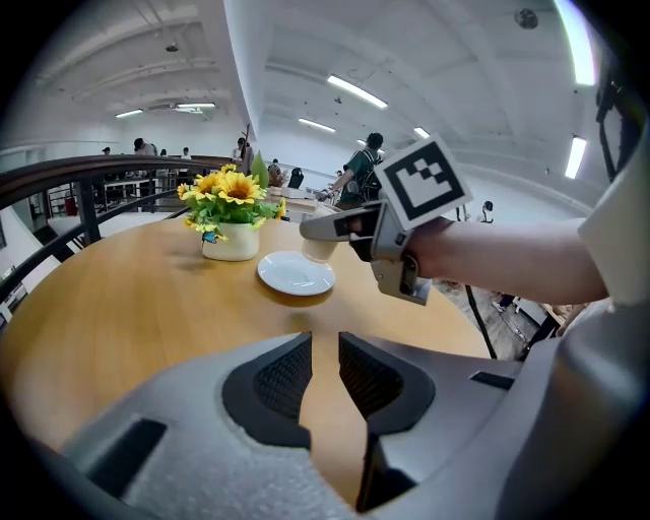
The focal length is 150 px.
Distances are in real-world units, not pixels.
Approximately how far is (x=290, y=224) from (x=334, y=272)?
352 mm

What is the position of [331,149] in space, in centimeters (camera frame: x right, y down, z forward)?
(24.1, -415.0, 513.6)

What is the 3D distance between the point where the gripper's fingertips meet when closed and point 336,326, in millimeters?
108

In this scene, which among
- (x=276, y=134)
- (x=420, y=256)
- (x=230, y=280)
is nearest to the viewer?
(x=420, y=256)

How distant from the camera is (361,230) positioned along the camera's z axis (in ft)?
0.530

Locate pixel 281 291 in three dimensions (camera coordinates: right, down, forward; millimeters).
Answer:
(-72, 56, 245)

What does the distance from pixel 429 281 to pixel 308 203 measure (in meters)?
1.272

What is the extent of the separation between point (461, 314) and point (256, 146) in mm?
6616

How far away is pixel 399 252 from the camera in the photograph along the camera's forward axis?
0.132 meters

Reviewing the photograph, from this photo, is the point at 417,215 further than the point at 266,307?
No

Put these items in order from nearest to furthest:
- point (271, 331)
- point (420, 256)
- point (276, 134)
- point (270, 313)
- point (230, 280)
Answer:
point (420, 256) < point (271, 331) < point (270, 313) < point (230, 280) < point (276, 134)

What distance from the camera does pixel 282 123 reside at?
14.374 ft

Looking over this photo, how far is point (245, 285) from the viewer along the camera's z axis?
0.234m

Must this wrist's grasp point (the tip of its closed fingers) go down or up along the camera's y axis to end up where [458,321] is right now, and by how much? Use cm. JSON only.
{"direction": "down", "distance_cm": 9.3}

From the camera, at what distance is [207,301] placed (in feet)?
0.599

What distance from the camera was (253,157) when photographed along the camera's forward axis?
2.027 m

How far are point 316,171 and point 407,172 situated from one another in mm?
6284

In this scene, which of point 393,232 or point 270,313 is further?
point 270,313

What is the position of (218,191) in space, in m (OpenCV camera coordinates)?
(-0.172, -0.109, 0.208)

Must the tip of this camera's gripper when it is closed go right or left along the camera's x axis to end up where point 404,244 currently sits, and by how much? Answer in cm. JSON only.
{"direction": "right", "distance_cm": 6.2}

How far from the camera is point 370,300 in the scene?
0.285 metres

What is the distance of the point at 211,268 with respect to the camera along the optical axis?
245 mm

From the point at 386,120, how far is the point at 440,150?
551.0 cm

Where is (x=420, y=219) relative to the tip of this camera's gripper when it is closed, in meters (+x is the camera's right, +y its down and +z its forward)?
(0.071, -0.085, 0.003)

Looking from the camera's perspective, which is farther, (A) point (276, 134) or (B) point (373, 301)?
(A) point (276, 134)

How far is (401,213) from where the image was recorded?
11.9cm

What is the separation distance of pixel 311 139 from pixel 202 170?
5.171 meters
